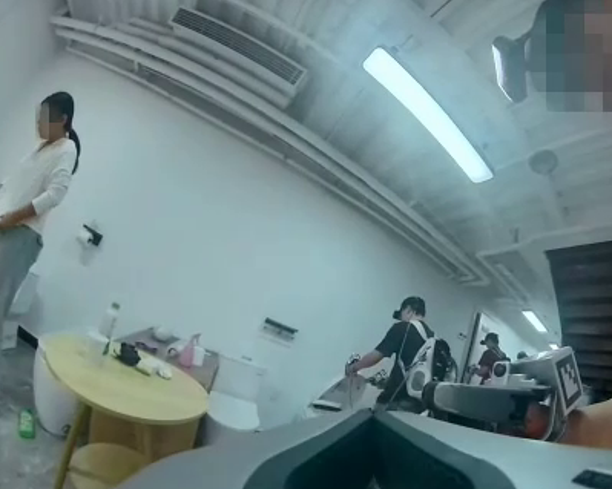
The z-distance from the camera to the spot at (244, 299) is 1972 millimeters.
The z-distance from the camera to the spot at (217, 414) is 1167 millimeters.
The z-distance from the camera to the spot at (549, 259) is 1645 millimeters.
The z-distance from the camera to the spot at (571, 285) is 1461 millimeters.
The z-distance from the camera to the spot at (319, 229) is 2337 millimeters.
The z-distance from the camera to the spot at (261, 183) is 2262 millimeters.
